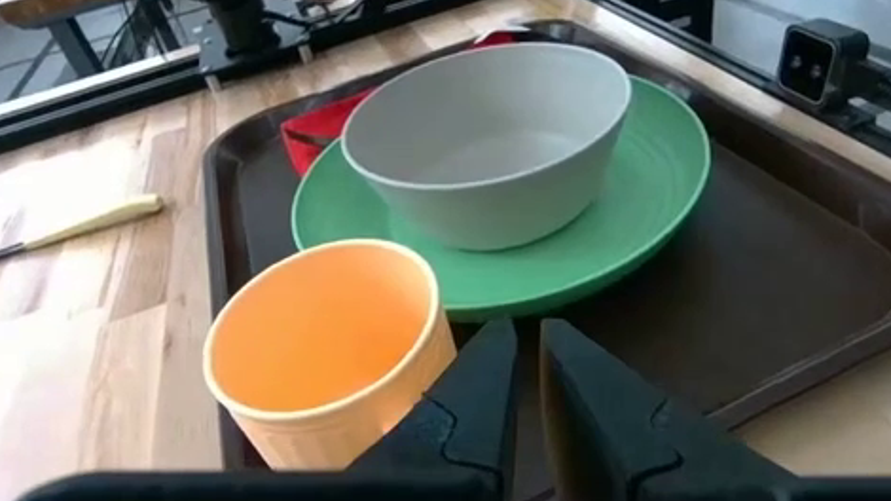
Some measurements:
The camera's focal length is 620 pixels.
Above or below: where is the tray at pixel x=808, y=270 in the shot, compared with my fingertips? Above.
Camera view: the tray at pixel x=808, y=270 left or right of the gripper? Right.
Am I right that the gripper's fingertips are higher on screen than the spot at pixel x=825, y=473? Yes.
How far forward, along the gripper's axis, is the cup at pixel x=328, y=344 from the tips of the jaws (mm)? Roughly 139 mm.
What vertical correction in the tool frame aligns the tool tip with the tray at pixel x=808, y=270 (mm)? Down by 63 mm.
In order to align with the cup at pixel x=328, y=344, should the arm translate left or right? Left.
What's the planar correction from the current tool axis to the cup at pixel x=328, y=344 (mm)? Left by 75 mm; down by 75 mm.
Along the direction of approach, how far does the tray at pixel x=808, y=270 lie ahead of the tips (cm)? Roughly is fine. Roughly 19 cm.
